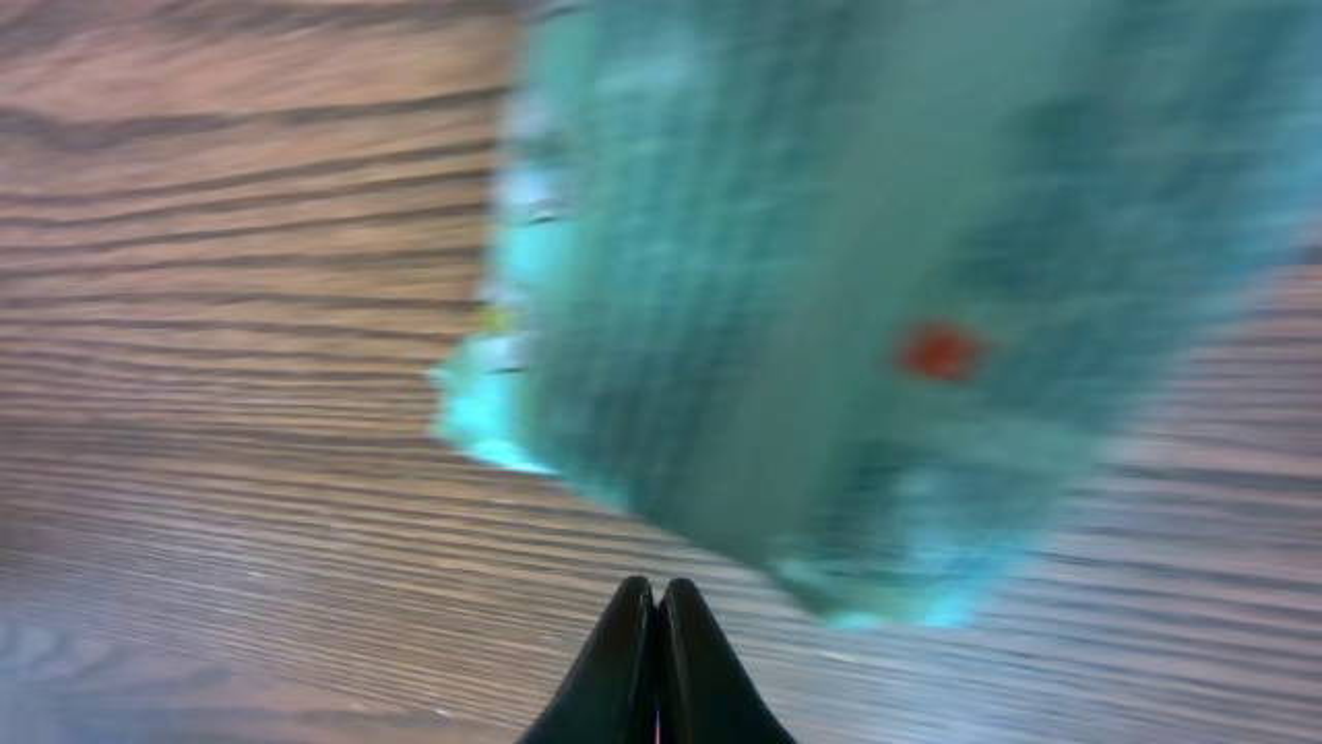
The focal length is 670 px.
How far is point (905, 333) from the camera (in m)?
0.084
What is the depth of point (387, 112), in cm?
9.4
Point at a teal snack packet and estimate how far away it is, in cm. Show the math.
Pixel: (868, 311)
Edges: (484, 313), (1232, 313)
Span in pixels = 1232 − 484 = 748 px
True span ≈ 9.5 cm
Distance from the camera = focal length × true span ÷ span in pixels = 670 × 9.5 ÷ 748 = 8.5 cm
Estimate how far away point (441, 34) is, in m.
0.086
